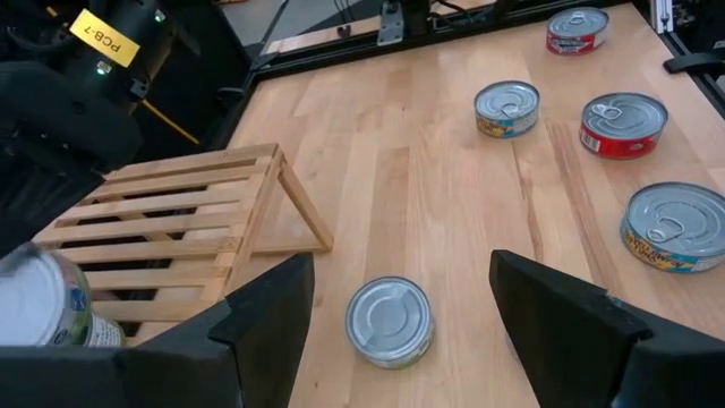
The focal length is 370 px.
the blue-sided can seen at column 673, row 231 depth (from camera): 33.1 centimeters
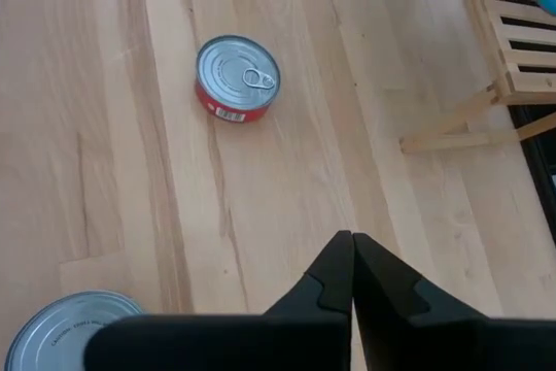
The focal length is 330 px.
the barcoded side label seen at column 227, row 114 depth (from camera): 34.0 centimeters
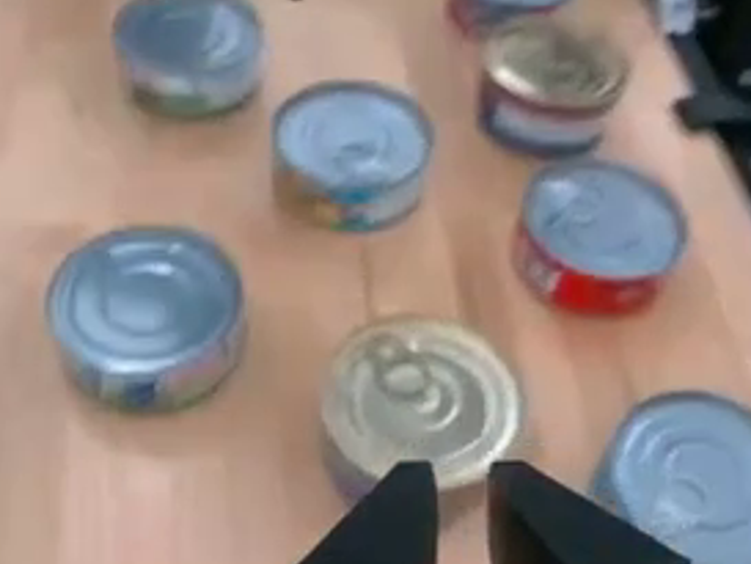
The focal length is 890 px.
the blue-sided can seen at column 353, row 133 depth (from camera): 47.5 centimeters
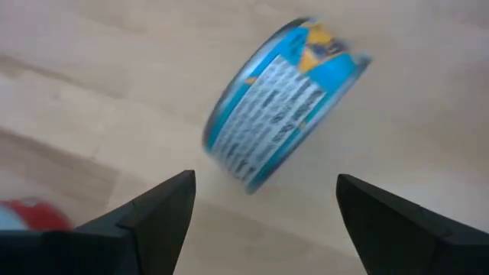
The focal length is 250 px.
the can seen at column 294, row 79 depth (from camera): 8.9 centimeters
